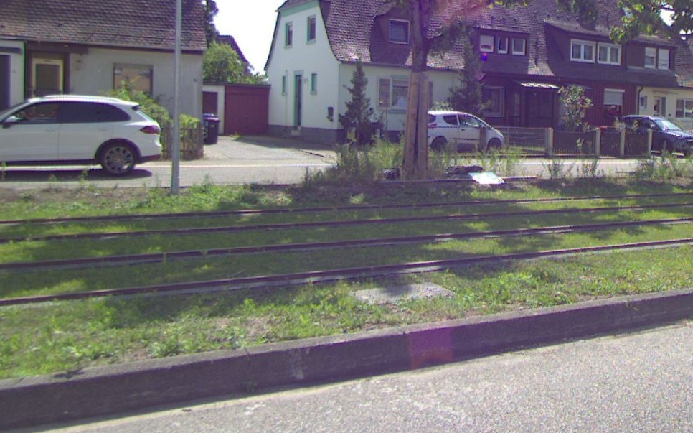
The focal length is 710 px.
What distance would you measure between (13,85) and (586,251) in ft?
69.2

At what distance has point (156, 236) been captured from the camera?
9246 mm

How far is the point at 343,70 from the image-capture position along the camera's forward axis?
29.3m

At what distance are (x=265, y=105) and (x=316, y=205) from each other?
2643 cm

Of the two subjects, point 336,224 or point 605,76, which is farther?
point 605,76

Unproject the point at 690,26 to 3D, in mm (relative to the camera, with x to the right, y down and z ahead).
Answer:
(9875, -5214, 18720)

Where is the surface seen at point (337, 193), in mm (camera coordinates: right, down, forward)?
(-141, -419, 13367)

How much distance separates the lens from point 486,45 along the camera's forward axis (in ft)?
108

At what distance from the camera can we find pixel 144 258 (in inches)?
314

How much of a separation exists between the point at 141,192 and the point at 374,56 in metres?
18.7

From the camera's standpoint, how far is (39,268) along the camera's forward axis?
749 centimetres

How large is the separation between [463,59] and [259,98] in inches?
486

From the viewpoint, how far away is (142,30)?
26.5m

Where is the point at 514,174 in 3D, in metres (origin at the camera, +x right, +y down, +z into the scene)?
(3.85, -0.88, 15.89)

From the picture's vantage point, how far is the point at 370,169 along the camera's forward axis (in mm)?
15614

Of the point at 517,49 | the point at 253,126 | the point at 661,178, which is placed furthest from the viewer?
the point at 253,126

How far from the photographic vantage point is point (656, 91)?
3720cm

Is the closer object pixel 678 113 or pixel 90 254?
pixel 90 254

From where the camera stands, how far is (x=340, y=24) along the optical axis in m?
30.1

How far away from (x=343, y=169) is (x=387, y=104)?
15.6 metres

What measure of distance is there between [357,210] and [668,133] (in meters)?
23.1

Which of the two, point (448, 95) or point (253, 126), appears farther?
point (253, 126)

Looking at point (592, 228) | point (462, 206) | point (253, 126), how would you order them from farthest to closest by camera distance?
point (253, 126) → point (462, 206) → point (592, 228)
